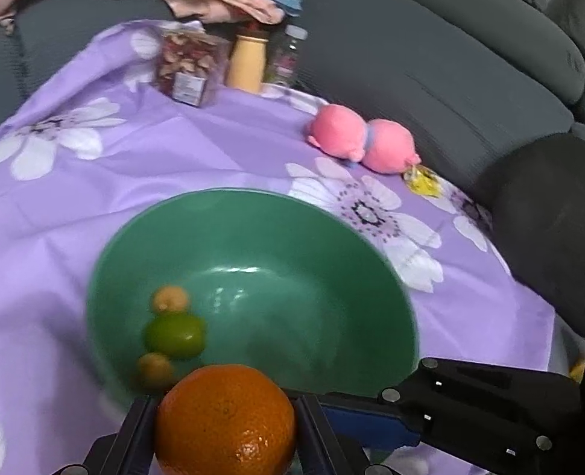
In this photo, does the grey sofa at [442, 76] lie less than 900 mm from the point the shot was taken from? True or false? True.
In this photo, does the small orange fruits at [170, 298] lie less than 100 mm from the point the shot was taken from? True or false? False.
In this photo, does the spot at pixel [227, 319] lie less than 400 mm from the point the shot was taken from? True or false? True.
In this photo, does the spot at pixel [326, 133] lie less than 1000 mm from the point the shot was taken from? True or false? True.
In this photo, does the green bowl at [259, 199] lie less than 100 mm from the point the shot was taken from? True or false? False.
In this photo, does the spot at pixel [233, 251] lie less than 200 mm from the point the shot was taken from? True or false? False.
